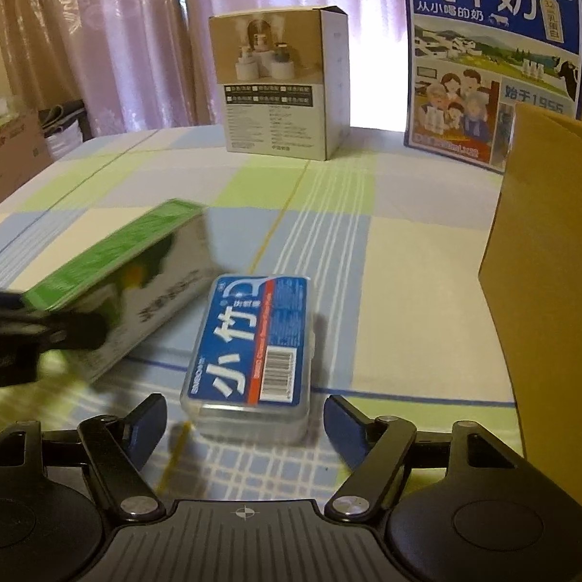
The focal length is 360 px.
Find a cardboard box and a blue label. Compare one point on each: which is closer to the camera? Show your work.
Cardboard box: pixel (144, 271), depth ≈ 19.0 cm
Blue label: pixel (249, 358), depth ≈ 15.8 cm
Comparison: 15.8 < 19.0
Closer to the camera: blue label
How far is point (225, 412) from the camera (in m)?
0.148
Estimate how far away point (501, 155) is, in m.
0.326
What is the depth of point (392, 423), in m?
0.091
